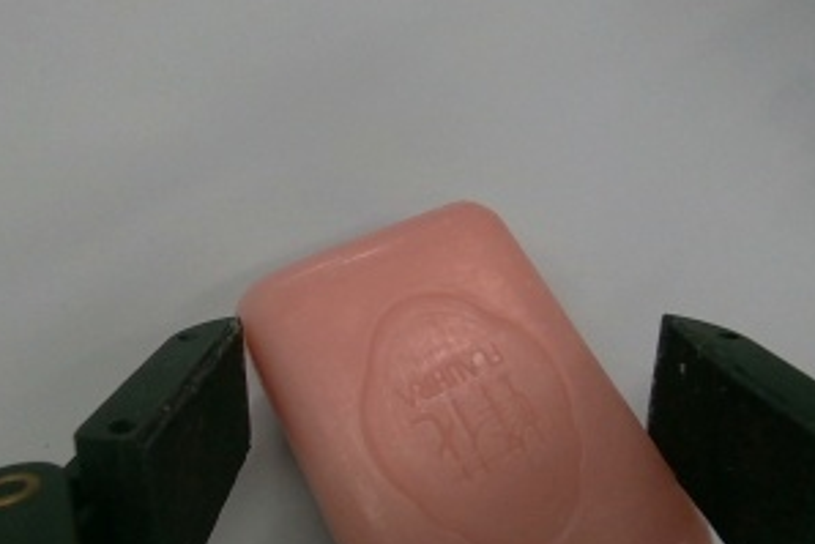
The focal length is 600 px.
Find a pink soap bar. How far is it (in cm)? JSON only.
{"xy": [515, 520], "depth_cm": 8.7}
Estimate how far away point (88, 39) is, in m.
0.15
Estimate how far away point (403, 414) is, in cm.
9.2
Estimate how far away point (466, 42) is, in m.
0.16
